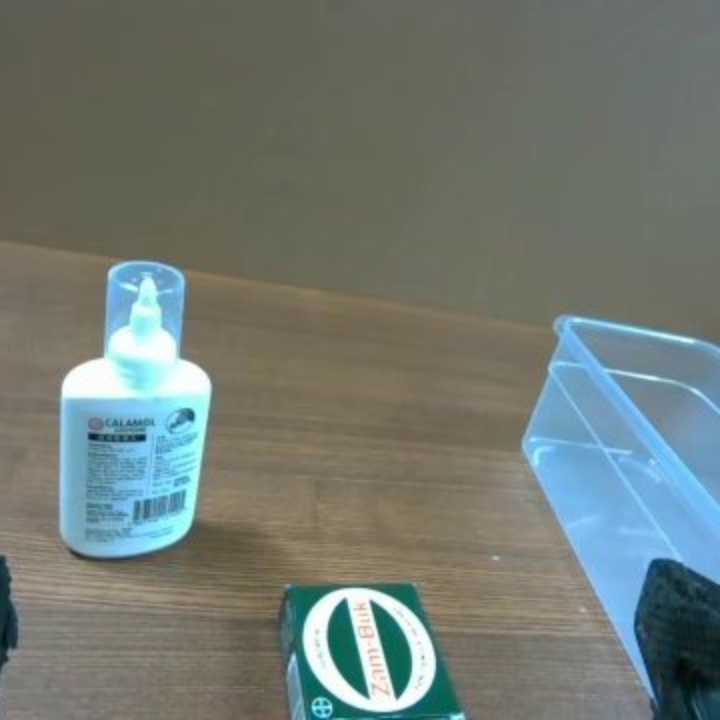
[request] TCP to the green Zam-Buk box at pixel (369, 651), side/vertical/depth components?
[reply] 0.7 inches to the right, 5.9 inches down and 4.5 inches forward to reach the green Zam-Buk box at pixel (369, 651).
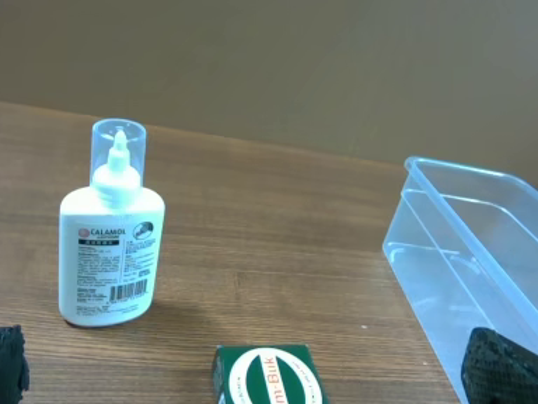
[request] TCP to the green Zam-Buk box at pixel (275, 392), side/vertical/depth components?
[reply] 0.7 inches to the right, 5.9 inches down and 4.5 inches forward to reach the green Zam-Buk box at pixel (275, 392).
